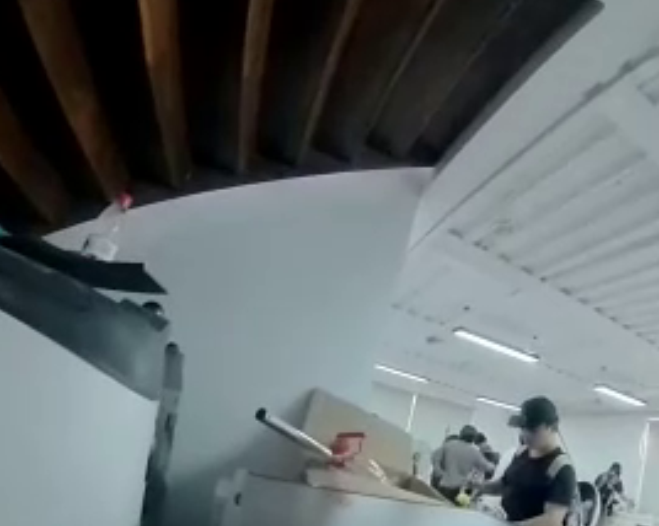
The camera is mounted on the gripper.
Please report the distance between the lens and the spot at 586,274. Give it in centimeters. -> Roughly 275.3 centimeters.
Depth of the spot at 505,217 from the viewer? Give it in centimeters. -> It's roughly 255.8 centimeters from the lens.
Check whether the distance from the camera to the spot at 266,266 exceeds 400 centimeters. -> nope
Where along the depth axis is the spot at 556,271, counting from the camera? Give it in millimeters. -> The camera is 2893 millimeters from the spot at 556,271.
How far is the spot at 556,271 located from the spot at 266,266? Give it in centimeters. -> Close to 247.8 centimeters.
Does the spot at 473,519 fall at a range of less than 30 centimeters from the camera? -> nope
